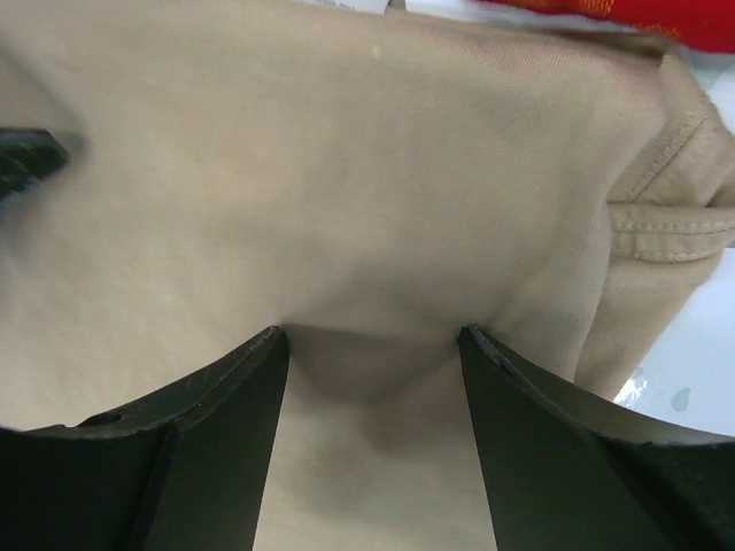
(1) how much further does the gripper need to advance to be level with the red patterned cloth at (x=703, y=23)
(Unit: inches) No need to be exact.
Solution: 1
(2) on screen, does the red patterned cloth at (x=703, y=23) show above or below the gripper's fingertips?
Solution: above
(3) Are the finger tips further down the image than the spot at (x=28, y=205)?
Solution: yes
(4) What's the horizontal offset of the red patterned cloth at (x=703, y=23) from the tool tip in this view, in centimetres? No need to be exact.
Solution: 7 right
